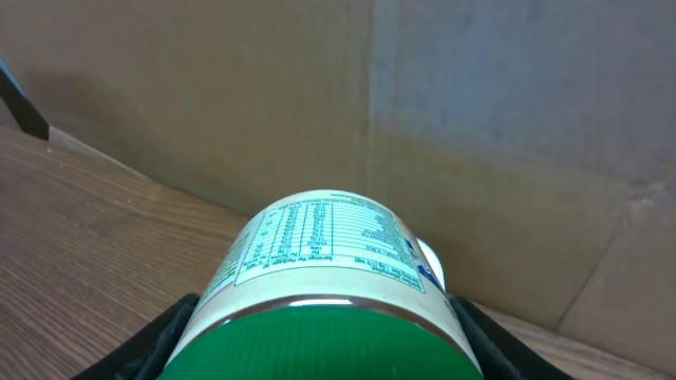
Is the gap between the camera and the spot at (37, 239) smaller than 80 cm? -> Yes.
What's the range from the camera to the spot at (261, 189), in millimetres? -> Approximately 326 mm.
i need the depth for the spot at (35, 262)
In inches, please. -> Approximately 11.9 in.
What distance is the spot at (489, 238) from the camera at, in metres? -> Approximately 0.217 m.
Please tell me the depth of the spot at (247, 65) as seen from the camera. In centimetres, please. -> Approximately 25.2 cm.
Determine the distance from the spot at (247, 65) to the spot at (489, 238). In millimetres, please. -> Approximately 206 mm.
